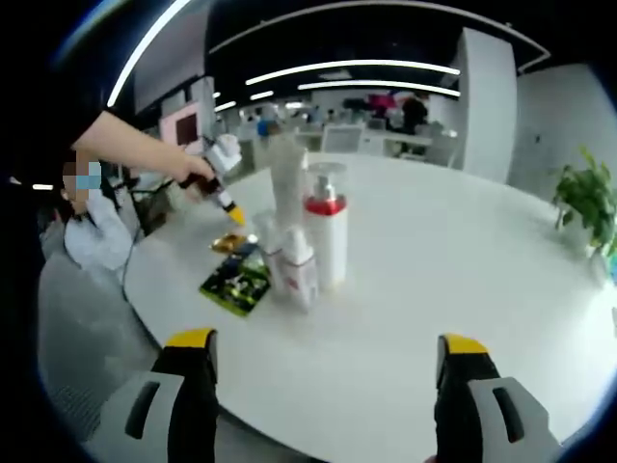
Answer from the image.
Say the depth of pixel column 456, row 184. 25.9 inches
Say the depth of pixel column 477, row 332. 7.4 inches
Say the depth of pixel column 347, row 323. 9.2 inches
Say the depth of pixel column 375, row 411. 5.5 inches
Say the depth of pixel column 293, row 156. 8.1 inches
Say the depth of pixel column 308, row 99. 148.6 inches
